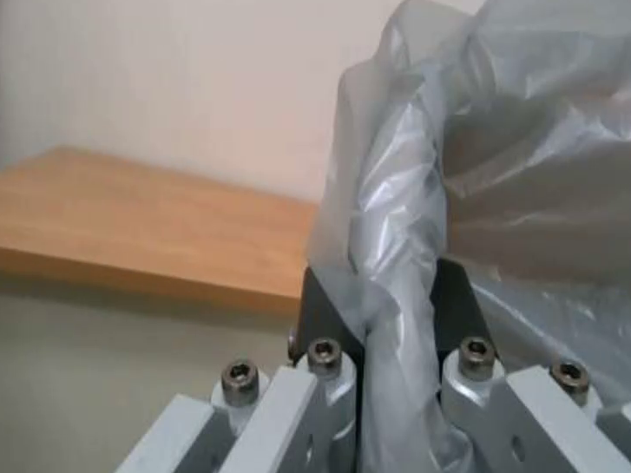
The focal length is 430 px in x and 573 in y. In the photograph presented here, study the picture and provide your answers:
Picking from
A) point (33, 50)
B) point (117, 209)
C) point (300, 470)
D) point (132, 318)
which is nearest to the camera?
point (300, 470)

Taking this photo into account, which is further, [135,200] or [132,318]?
[135,200]

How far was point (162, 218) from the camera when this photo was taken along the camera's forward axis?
1.360ft

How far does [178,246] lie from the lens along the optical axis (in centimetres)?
35.9

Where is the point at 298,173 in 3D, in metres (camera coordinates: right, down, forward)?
(-0.026, -0.074, 0.664)

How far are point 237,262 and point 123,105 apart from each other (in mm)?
348

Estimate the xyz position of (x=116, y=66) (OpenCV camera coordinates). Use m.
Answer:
(-0.268, -0.173, 0.588)

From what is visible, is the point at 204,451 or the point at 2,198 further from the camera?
the point at 2,198

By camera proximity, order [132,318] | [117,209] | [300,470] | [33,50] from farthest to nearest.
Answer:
1. [33,50]
2. [117,209]
3. [132,318]
4. [300,470]

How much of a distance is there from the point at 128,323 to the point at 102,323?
0.018 meters

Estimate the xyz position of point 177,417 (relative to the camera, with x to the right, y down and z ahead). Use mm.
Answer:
(-27, 26, 84)

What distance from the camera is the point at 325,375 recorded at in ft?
0.321

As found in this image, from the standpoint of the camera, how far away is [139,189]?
49.0 centimetres

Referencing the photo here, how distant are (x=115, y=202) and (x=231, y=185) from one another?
8.92 inches

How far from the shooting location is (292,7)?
0.615 m

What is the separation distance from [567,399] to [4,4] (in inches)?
27.10

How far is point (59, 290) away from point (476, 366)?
0.302 meters

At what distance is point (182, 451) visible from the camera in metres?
0.076

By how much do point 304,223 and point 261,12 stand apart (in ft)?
0.800

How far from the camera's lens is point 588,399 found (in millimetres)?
85

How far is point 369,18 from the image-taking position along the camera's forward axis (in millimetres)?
638

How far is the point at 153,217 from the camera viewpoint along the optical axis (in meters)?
0.414

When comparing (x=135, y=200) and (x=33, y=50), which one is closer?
(x=135, y=200)
